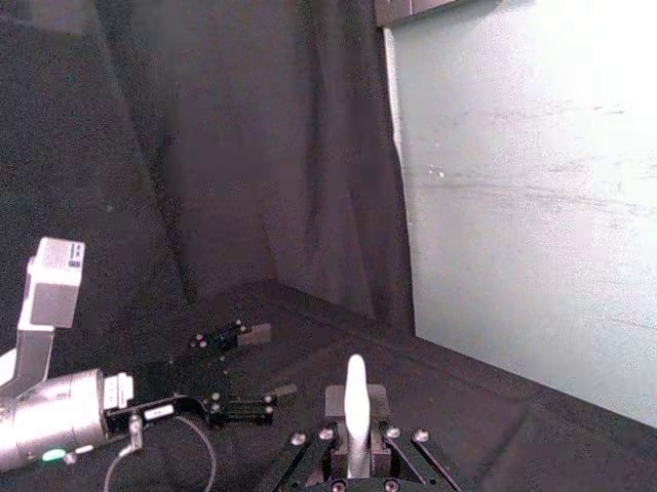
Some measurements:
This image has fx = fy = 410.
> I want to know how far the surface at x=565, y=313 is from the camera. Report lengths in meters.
Somewhere near 0.726 m.
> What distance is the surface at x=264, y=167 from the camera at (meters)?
Depth: 0.824 m.
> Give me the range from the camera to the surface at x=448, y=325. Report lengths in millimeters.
Close to 942 mm.
